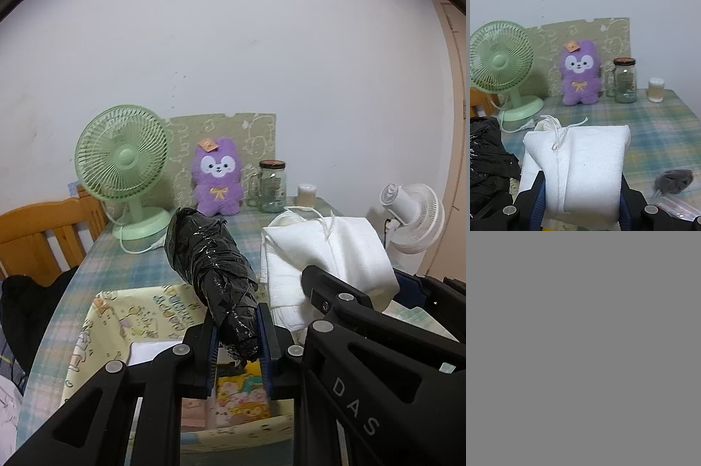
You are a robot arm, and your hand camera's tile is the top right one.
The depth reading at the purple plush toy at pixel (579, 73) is fifty-five centimetres.
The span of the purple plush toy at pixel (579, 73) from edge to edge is thirteen centimetres.
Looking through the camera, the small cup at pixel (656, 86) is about fifty-three centimetres away.
